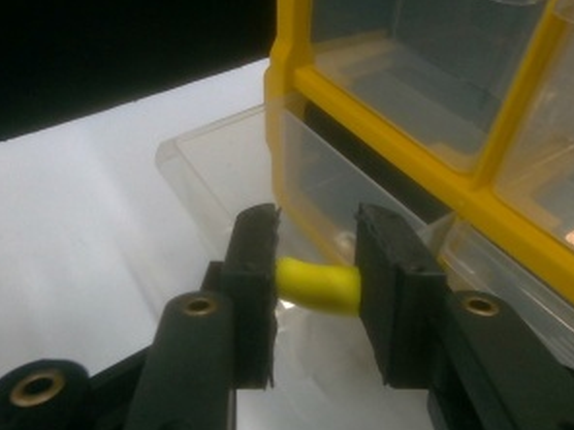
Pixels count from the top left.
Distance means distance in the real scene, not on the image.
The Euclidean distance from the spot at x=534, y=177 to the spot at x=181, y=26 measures 38.3 cm.
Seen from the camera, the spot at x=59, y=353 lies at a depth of 24.4 cm.
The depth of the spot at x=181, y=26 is 42.8 cm.
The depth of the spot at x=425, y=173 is 18.3 cm.
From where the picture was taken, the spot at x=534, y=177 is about 15.6 cm away.
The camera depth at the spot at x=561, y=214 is 15.3 cm.
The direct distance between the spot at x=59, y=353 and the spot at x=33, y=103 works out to 26.0 cm.
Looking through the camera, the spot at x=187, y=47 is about 44.4 cm away.
